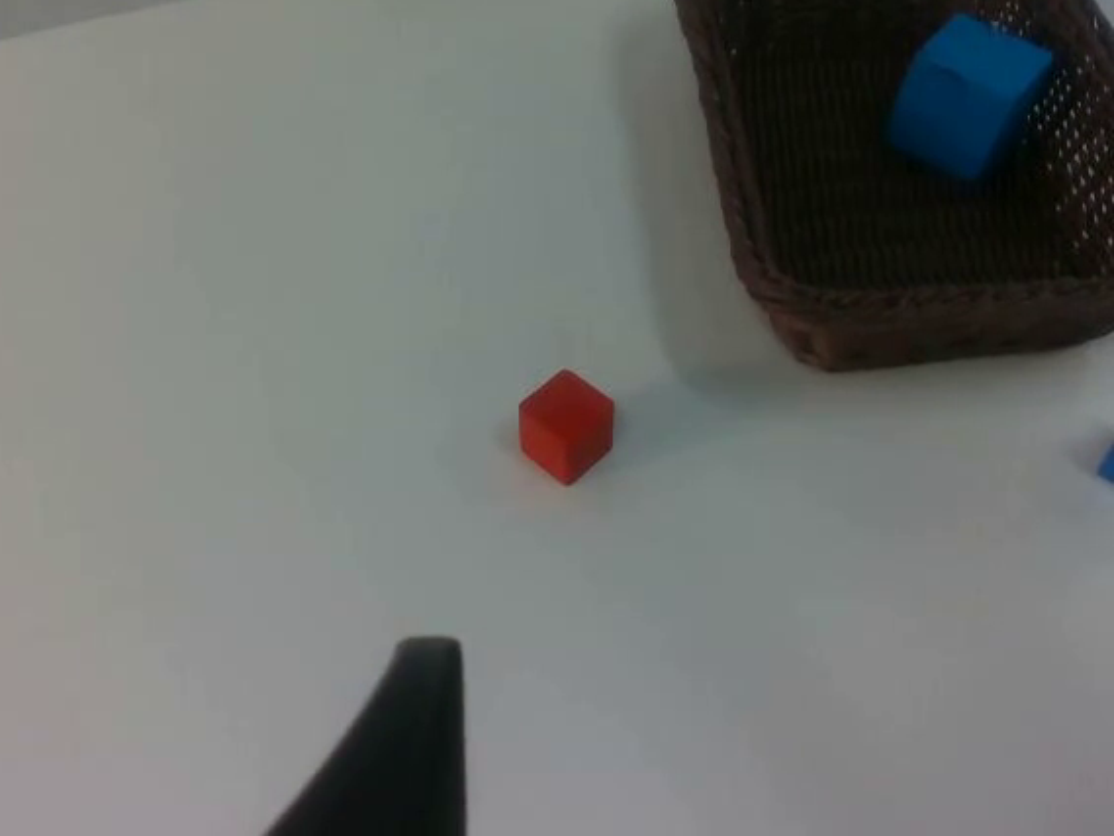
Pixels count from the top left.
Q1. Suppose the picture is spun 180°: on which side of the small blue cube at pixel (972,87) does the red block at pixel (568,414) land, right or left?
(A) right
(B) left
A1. (A)

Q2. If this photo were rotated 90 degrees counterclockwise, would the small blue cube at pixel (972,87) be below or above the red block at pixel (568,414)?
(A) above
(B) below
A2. (A)

